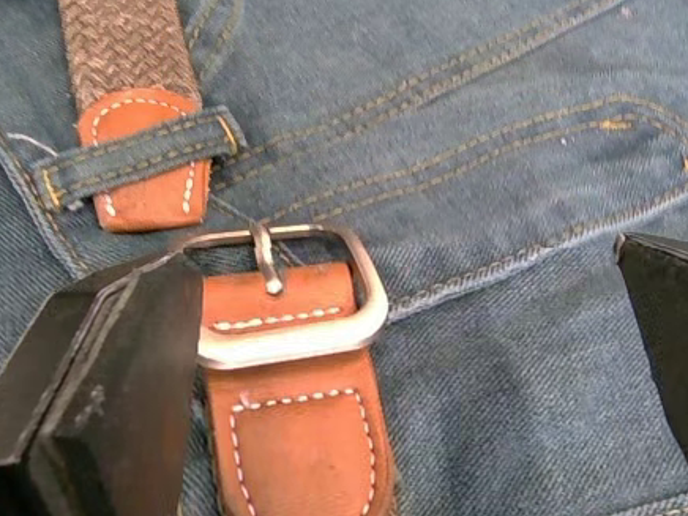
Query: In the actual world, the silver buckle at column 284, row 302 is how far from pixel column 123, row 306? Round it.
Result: about 0.06 m
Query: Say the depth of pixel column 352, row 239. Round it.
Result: about 0.14 m
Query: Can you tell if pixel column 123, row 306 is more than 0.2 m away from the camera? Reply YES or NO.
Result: NO
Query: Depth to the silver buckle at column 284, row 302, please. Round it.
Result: about 0.13 m
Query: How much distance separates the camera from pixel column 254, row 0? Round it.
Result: about 0.21 m
